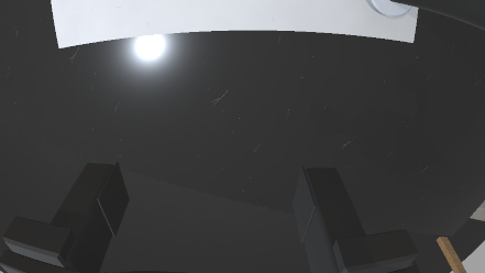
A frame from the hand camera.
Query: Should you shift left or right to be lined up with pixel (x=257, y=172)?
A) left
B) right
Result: B
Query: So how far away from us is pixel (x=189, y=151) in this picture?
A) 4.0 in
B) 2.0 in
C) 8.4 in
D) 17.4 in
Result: D
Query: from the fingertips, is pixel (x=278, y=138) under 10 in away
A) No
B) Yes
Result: A
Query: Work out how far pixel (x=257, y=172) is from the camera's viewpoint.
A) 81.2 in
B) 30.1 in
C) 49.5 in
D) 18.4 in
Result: D
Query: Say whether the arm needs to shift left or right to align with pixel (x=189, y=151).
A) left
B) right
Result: A
